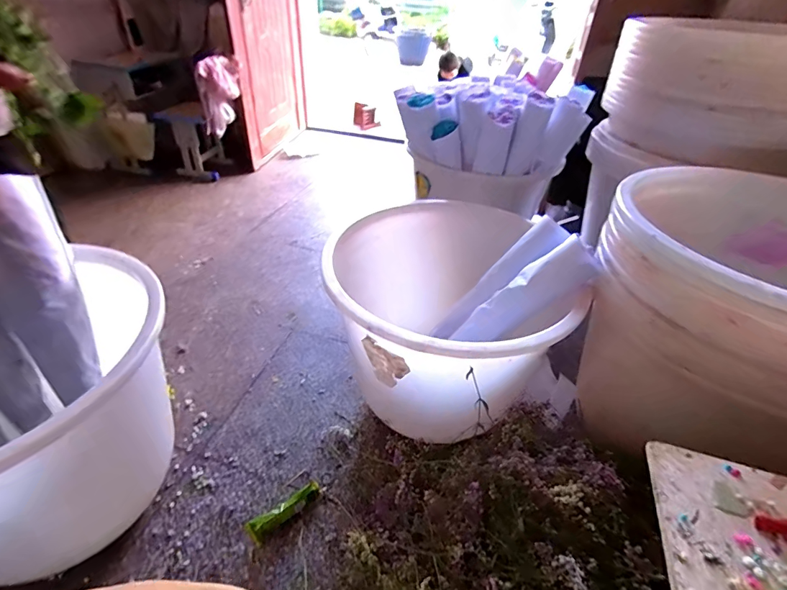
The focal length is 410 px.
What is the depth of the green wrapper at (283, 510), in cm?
108.9
